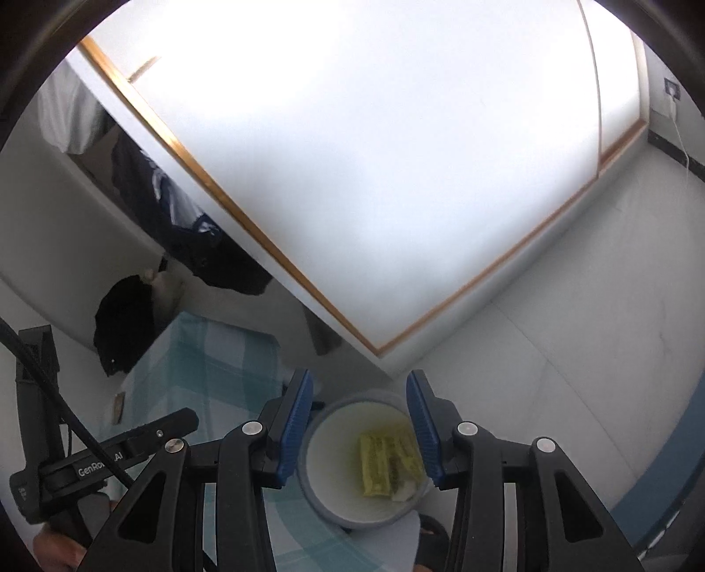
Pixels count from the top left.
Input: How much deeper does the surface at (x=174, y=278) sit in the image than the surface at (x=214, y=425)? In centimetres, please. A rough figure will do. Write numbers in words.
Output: one hundred seventeen centimetres
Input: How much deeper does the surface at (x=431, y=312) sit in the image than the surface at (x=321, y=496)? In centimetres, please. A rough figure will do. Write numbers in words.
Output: eighteen centimetres
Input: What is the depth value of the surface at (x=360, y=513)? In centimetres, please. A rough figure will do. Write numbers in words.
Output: thirty-two centimetres
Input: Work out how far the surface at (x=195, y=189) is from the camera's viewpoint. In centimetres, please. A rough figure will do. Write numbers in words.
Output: twenty centimetres
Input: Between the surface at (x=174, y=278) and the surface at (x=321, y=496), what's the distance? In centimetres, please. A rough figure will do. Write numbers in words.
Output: one hundred sixty-seven centimetres
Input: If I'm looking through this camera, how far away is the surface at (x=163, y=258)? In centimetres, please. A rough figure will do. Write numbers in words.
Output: two hundred ten centimetres
